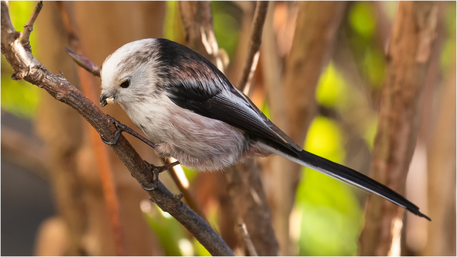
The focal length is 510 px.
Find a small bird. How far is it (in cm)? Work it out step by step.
Position in the image: (205, 114)
Edges: (102, 66), (429, 219)
Size in pixels = √((429 − 102)² + (219 − 66)²) = 361 px
Real size ≈ 13.5 cm
Depth = focal length × real size ÷ size in pixels = 510 × 13.5 ÷ 361 = 19.1 cm
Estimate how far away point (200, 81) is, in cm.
19.2
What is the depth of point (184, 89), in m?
0.188
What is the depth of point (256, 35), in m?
0.206
